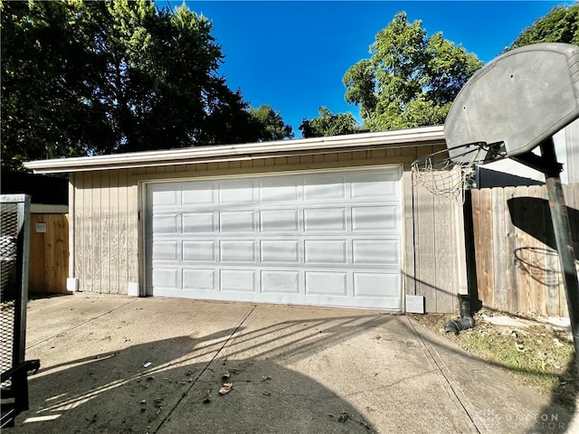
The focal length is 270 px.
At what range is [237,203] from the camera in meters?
4.54

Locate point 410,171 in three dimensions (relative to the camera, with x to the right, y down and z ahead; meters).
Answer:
(1.71, -0.65, 3.81)

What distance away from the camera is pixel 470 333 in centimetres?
311

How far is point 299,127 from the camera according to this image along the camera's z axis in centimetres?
1906

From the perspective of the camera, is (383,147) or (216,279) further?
(216,279)

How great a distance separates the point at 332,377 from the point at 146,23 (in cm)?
1341

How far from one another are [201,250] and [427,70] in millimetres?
16367

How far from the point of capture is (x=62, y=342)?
307 centimetres

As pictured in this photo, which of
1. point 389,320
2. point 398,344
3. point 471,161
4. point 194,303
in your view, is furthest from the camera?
point 194,303

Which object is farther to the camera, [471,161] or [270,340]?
[270,340]

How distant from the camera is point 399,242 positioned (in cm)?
392

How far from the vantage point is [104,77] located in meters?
11.1

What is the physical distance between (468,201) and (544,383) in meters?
2.25

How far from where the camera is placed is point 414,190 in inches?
150

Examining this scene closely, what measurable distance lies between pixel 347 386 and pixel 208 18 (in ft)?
50.0

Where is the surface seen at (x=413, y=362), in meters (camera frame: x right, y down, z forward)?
(1.19, 1.39, 2.57)

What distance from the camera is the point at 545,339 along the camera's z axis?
9.25 feet

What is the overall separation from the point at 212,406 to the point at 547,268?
3.96 metres

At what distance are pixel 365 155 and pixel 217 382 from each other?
132 inches

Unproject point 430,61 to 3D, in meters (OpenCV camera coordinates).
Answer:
(7.80, -8.65, 14.91)

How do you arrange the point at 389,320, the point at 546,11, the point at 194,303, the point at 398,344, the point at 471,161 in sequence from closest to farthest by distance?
the point at 471,161 → the point at 398,344 → the point at 389,320 → the point at 194,303 → the point at 546,11

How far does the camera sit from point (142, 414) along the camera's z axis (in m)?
1.93

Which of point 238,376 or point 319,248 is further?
point 319,248
